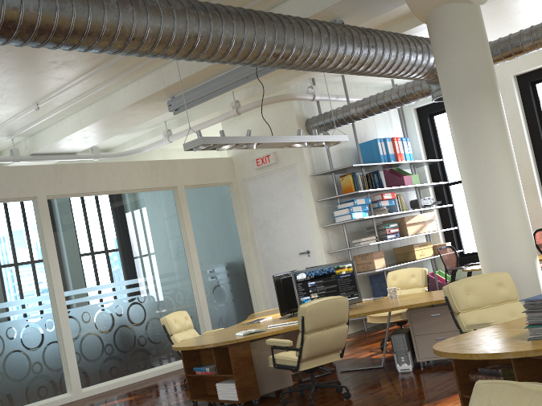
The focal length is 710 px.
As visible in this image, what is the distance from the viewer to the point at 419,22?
10.8 metres

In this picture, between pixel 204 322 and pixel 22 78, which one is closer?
pixel 22 78

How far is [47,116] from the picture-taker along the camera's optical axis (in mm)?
11063

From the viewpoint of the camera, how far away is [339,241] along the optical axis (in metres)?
13.0

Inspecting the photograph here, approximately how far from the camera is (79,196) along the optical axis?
1071cm

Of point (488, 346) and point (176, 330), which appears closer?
point (488, 346)

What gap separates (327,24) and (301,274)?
282cm

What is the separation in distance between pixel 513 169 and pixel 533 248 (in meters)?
0.82

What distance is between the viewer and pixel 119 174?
11.4m

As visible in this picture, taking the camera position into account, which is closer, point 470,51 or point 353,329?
point 470,51

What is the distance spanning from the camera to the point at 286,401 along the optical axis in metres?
7.37

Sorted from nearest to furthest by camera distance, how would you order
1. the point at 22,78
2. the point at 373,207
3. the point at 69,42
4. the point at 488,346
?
the point at 488,346 → the point at 69,42 → the point at 22,78 → the point at 373,207

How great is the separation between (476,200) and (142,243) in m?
5.50

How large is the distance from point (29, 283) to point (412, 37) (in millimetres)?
5885

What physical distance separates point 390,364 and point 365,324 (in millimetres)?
3781

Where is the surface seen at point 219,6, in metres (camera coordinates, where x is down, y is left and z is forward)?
(-1.72, 0.46, 6.43)

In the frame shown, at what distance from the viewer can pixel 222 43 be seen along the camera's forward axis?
6.36 m

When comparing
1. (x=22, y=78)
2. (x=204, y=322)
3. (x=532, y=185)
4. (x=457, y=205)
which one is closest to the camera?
(x=22, y=78)

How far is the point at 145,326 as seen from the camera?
11.2 meters

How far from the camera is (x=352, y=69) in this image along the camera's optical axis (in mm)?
8232

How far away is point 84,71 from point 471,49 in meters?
4.66

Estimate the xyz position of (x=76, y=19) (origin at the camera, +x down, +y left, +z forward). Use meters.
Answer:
(-1.34, 1.39, 5.07)

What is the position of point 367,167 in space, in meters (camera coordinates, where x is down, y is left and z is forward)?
(-0.60, -1.61, 13.25)
